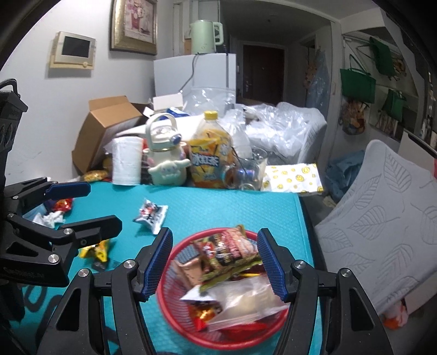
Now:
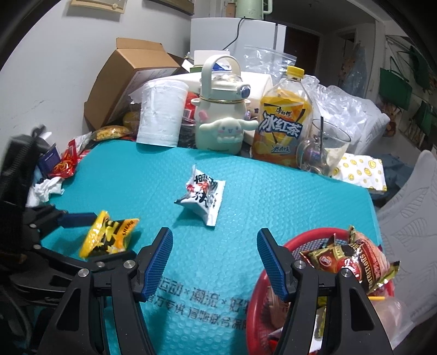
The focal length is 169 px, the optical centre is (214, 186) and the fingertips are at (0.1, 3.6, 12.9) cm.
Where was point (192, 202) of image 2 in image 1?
[142, 220]
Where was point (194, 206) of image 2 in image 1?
[144, 222]
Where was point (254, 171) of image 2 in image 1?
[188, 195]
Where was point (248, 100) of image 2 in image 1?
[185, 143]
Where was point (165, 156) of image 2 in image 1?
[131, 192]
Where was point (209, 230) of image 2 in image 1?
[155, 237]
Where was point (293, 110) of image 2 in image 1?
[210, 147]
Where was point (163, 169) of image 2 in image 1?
[129, 201]
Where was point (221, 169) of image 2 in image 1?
[165, 197]
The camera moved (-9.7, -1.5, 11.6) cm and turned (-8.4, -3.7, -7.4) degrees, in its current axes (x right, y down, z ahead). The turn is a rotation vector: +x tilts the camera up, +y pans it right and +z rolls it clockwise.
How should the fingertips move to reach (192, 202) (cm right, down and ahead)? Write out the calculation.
Match in image 1: (142, 220)
Lens distortion: too large to triangulate
Depth ≈ 19.5 cm
Right of the camera = (x - centre x) · depth / focal length = (192 - 214) · 19.5 / 169 = -2.5 cm
Down from the camera = (y - centre y) · depth / focal length = (202 - 186) · 19.5 / 169 = 1.8 cm
From the fingertips = (right, down, depth) - fingertips = (-2.5, 1.8, 19.5) - (0.1, 3.6, 12.9) = (-2.6, -1.8, 6.6) cm
Is that point where the fingertips would close? no
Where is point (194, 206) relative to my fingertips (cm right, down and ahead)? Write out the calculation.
Match in image 1: (144, 222)
Lens distortion: too large to triangulate
Depth ≈ 20.0 cm
Right of the camera = (x - centre x) · depth / focal length = (194 - 214) · 20.0 / 169 = -2.4 cm
Down from the camera = (y - centre y) · depth / focal length = (206 - 186) · 20.0 / 169 = 2.4 cm
From the fingertips = (right, down, depth) - fingertips = (-2.4, 2.4, 20.0) - (0.1, 3.6, 12.9) = (-2.5, -1.2, 7.1) cm
Is that point where the fingertips would close? no
